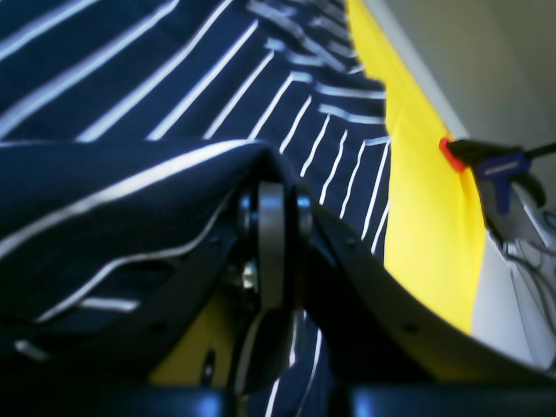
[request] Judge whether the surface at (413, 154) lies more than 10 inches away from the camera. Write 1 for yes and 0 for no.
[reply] 1
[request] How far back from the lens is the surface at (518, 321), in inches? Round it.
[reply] ~20 inches
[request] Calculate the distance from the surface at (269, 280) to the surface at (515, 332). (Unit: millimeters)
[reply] ~562 millimeters
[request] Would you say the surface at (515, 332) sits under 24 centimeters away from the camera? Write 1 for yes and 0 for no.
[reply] 0
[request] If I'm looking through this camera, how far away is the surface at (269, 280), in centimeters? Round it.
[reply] ~10 centimeters
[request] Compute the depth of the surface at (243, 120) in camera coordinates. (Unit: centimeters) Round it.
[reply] ~25 centimeters
